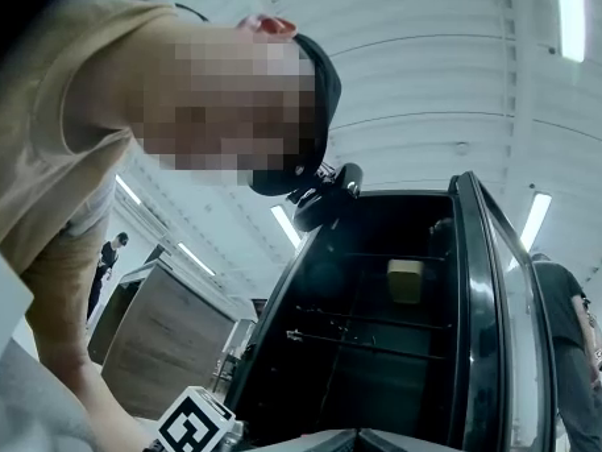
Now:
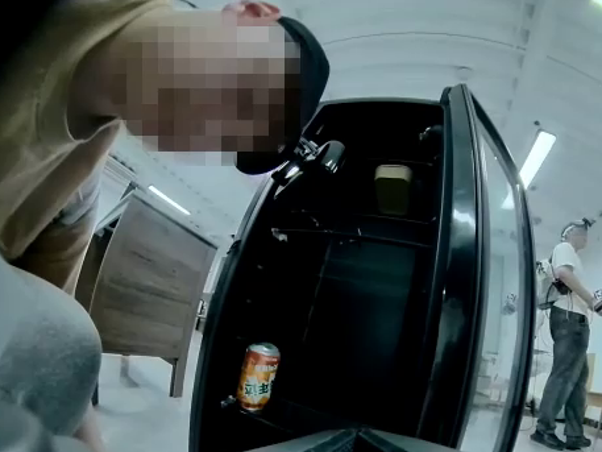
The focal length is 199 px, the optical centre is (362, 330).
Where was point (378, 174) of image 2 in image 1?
[391, 268]
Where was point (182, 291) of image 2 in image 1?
[197, 362]
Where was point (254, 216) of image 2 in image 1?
[271, 317]
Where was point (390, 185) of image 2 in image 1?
[403, 277]
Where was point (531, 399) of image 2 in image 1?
out of view
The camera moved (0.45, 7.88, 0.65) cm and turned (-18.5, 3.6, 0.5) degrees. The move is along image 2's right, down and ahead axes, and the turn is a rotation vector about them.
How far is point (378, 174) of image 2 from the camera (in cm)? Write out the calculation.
Same point in image 1: (391, 268)
Lens distortion: too large to triangulate
Estimated depth ≈ 44.7 cm
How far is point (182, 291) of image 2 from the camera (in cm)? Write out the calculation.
Same point in image 1: (197, 362)
Lens distortion: too large to triangulate
Estimated depth ≈ 66.5 cm
